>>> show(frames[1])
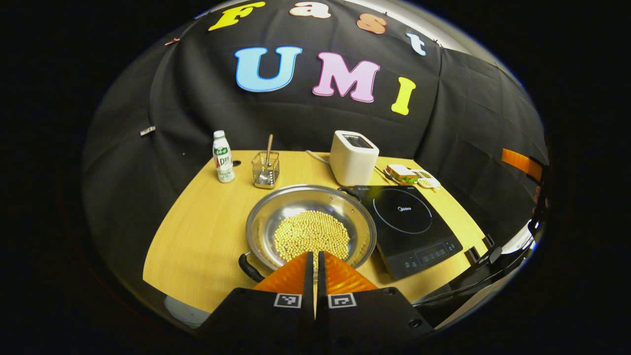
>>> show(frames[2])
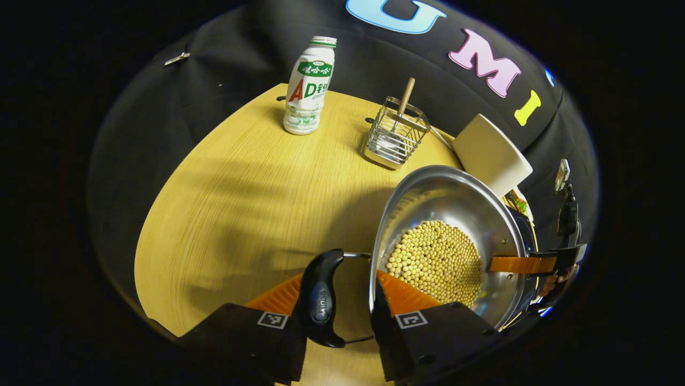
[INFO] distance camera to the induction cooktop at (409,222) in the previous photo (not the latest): 357 mm.
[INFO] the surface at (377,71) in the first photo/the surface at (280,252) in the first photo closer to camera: The surface at (280,252) in the first photo.
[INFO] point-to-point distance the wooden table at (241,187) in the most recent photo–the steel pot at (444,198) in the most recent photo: 276 mm.
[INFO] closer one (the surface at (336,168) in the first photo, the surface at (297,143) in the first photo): The surface at (336,168) in the first photo.
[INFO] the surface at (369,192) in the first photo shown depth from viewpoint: 471 mm.
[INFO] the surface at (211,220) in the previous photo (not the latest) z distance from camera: 355 mm.
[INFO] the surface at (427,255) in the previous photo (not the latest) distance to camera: 260 mm.
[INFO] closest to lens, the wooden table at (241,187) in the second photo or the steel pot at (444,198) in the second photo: The wooden table.
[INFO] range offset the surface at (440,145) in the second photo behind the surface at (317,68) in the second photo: 274 mm.
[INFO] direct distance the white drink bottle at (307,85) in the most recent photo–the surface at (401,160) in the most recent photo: 194 mm.
